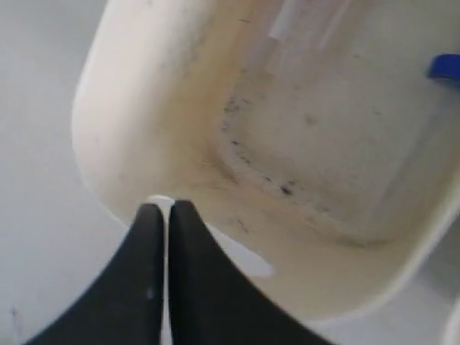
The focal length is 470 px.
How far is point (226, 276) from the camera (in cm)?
8.3
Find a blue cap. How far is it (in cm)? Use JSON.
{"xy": [449, 68], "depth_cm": 27.4}
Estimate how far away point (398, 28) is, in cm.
30.0
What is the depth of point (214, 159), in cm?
35.8
